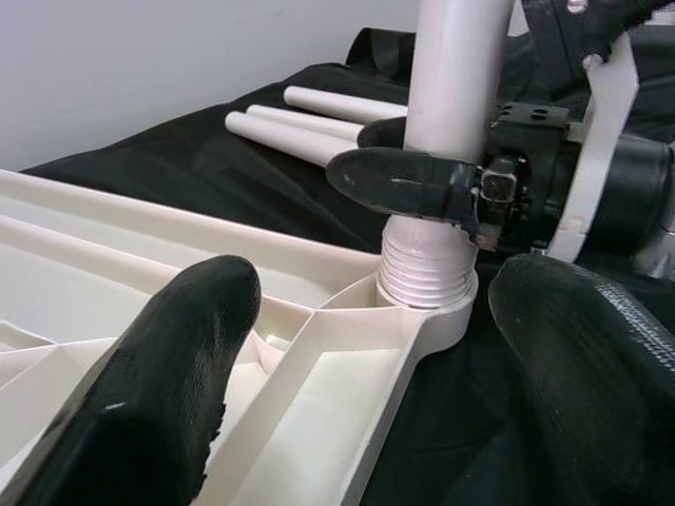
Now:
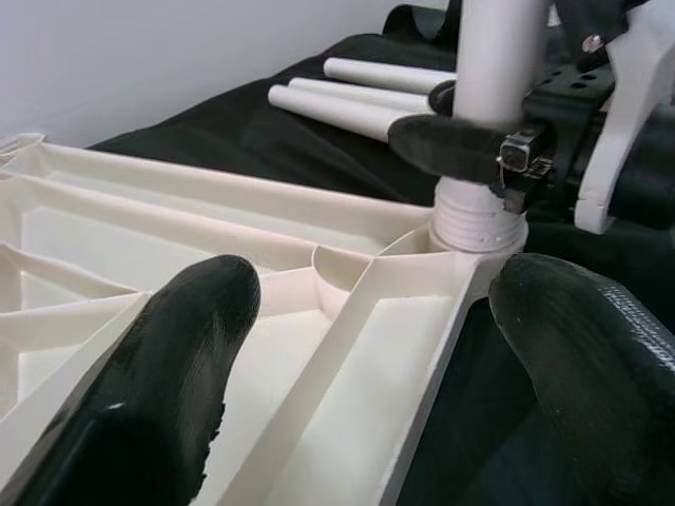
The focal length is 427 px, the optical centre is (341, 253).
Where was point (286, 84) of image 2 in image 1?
[244, 111]
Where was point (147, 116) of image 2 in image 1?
[95, 135]
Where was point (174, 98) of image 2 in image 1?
[127, 118]
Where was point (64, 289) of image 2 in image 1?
out of view
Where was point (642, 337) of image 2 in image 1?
on the gripper
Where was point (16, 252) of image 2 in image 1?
out of view
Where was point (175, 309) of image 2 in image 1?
on the gripper
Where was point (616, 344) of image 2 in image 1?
on the gripper
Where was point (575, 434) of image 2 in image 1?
on the gripper
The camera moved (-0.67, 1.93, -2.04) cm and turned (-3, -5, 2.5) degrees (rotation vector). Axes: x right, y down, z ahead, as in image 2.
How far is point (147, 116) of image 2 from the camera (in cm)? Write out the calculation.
Same point in image 1: (95, 135)
Lens distortion: small
Corrected for the turn = (95, 135) rotated by (3, 5, -2.5) degrees = (134, 126)
Parallax in x = 134 - 147 = -13 px
Pixels from centre = 134 - 341 = -207 px
Depth = (focal length × move right - pixels from centre × move ahead) / parallax = (427 × (-0.67) - (-207) × (-2.04)) / (-13) = (-286.09 - 422.28) / (-13) = -708.37 / (-13) = 54.5 cm
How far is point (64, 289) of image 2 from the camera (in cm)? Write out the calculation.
Same point in image 1: out of view, so can't triangulate
Estimated depth ≈ 29.9 cm
